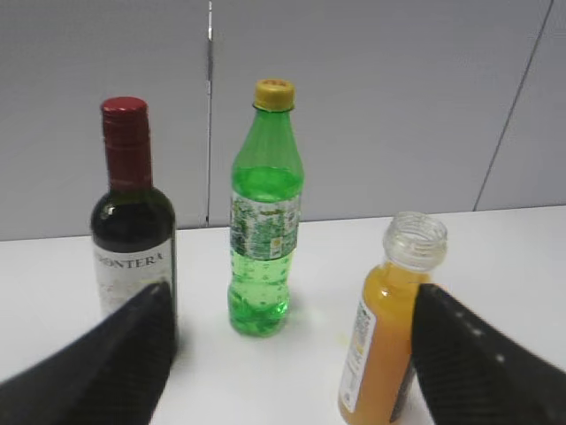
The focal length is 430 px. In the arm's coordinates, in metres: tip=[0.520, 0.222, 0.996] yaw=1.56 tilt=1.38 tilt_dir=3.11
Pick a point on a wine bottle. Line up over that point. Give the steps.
Wine bottle: at (133, 222)
Going straight down, the gripper lands: below the picture
Gap right in the picture ≈ -0.107 m
Gap up in the picture ≈ 0.182 m
Picture right, in the arm's axes = (cos(yaw), sin(yaw)) = (cos(1.56), sin(1.56)) = (0.011, 1.000)
Picture up, in the arm's axes = (-sin(yaw), cos(yaw)) = (-1.000, 0.011)
Move = gap right × picture right + gap up × picture up = -0.107 × (0.011, 1.000) + 0.182 × (-1.000, 0.011) = (-0.183, -0.105) m
Target = tip + move = (0.520, 0.222) + (-0.183, -0.105) = (0.337, 0.117) m
Distance to move = √((-0.183)² + (-0.105)²) = 0.211 m
Lined up before the move (within 0.02 m)? 0.211 ≥ 0.02, so no
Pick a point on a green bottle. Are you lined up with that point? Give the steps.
Green bottle: at (266, 213)
Going straight down, the gripper lands: below the picture
Gap right in the picture ≈ -0.009 m
Gap up in the picture ≈ 0.216 m
Picture right, in the arm's axes = (cos(yaw), sin(yaw)) = (cos(1.56), sin(1.56)) = (0.011, 1.000)
Picture up, in the arm's axes = (-sin(yaw), cos(yaw)) = (-1.000, 0.011)
Move = gap right × picture right + gap up × picture up = -0.009 × (0.011, 1.000) + 0.216 × (-1.000, 0.011) = (-0.216, -0.007) m
Target = tip + move = (0.520, 0.222) + (-0.216, -0.007) = (0.304, 0.215) m
Distance to move = √((-0.216)² + (-0.007)²) = 0.216 m
Lined up (within 0.02 m)? 0.216 ≥ 0.02, so no
